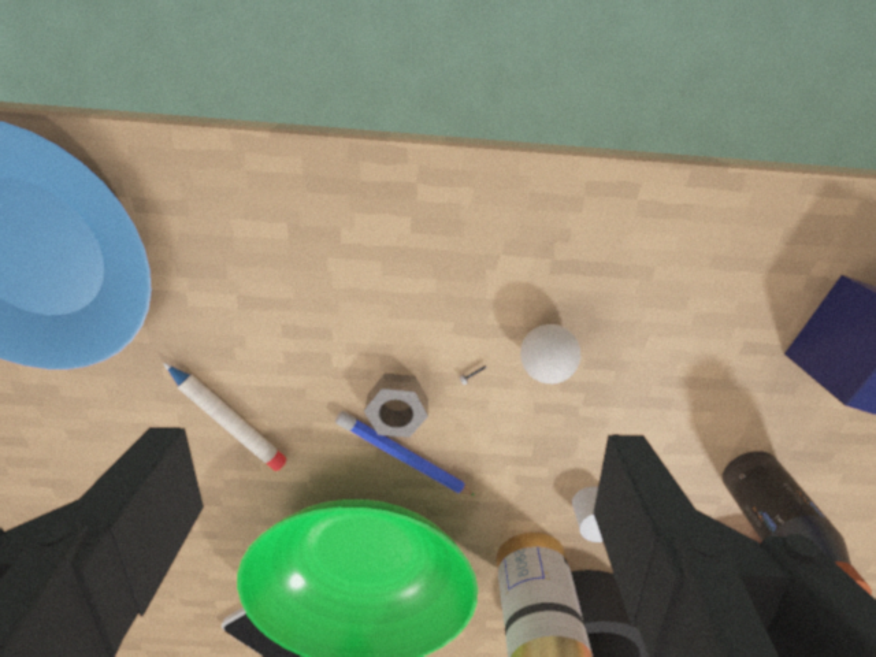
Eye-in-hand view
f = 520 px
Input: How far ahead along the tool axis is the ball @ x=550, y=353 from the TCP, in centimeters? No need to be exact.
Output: 19cm
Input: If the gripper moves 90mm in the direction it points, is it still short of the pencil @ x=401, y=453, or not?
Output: yep
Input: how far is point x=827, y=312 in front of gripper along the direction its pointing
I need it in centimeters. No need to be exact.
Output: 22cm
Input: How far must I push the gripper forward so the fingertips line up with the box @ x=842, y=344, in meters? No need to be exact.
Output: 0.20m
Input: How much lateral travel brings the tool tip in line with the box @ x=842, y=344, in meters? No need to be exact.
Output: right 0.25m
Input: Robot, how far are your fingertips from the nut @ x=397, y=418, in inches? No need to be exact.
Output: 10in
